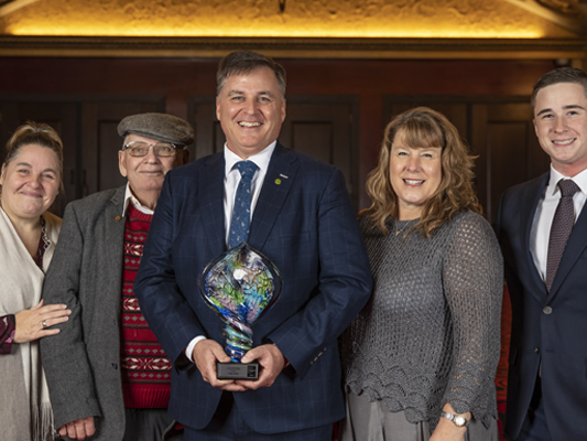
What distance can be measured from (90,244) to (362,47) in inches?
265

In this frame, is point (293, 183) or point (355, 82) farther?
point (355, 82)

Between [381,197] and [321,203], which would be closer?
[321,203]

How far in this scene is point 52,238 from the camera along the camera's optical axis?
229 cm

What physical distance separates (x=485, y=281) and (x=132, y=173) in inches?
47.5

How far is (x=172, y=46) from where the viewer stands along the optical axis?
8128 mm

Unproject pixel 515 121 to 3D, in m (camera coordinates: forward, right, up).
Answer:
(8.44, 2.97, 1.32)

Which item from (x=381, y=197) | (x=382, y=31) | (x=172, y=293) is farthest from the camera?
(x=382, y=31)

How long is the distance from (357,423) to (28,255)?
3.99 ft

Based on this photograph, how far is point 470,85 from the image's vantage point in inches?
332

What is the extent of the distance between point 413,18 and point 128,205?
704 centimetres

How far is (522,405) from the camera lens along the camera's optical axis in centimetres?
188

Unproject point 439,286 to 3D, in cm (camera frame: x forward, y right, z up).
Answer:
(178, 41, -18)

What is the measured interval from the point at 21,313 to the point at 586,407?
1.70m

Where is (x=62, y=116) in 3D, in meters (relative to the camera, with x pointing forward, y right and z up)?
(8.36, -3.05, 1.37)

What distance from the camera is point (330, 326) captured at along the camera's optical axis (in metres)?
1.59

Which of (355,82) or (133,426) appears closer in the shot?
(133,426)

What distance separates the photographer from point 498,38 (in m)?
8.23

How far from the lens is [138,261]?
208 centimetres

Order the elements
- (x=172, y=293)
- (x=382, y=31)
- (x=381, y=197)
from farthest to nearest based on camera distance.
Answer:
(x=382, y=31), (x=381, y=197), (x=172, y=293)

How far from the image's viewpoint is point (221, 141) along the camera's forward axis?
8.25m

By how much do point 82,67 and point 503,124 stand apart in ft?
18.5

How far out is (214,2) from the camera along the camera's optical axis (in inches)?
324
